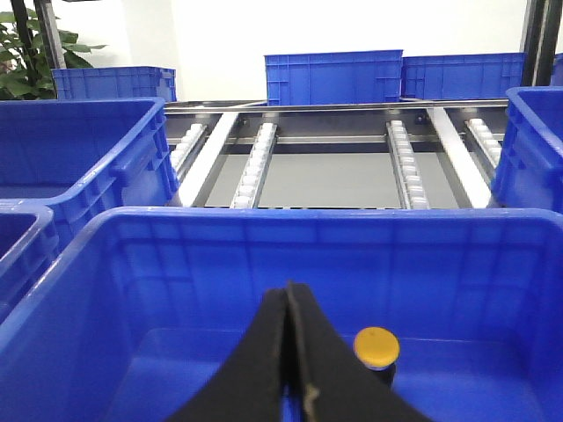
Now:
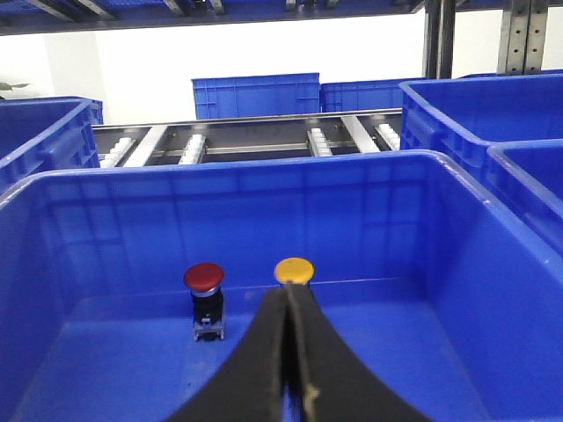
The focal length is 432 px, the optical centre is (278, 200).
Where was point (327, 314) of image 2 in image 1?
[405, 383]
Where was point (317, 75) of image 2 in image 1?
[400, 52]
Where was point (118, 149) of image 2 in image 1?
[189, 137]
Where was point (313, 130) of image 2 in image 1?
[393, 122]
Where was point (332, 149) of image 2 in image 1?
[414, 145]
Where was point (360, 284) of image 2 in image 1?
[447, 345]
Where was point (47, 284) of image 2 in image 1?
[116, 323]
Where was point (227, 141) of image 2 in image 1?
[299, 130]
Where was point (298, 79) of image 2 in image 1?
[378, 57]
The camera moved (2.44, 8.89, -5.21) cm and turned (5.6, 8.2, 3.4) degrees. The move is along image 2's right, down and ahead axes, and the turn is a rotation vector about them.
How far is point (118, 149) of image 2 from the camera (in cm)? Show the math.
In image 1: (189, 137)
Lens distortion: small
With the camera's turn undone = (189, 137) rotated by (-5.6, -8.2, -3.4) degrees = (121, 185)
Parallax in y = 185 - 149 = 36 px
Pixels from centre = 185 - 200 = -15 px
Depth = (focal length * move down - pixels from centre * move ahead) / parallax = (432 * 8.89 - (-15) * (-5.21)) / 36 = (3840.48 - 78.15) / 36 = 3762.33 / 36 = 104.5 cm
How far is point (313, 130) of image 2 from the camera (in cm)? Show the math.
In image 1: (393, 122)
Lens distortion: small
With the camera's turn undone = (393, 122) rotated by (-5.6, -8.2, -3.4) degrees = (324, 162)
Parallax in y = 162 - 130 = 32 px
Pixels from centre = 162 - 200 = -38 px
Depth = (focal length * move down - pixels from centre * move ahead) / parallax = (432 * 8.89 - (-38) * (-5.21)) / 32 = (3840.48 - 197.98) / 32 = 3642.5 / 32 = 113.8 cm
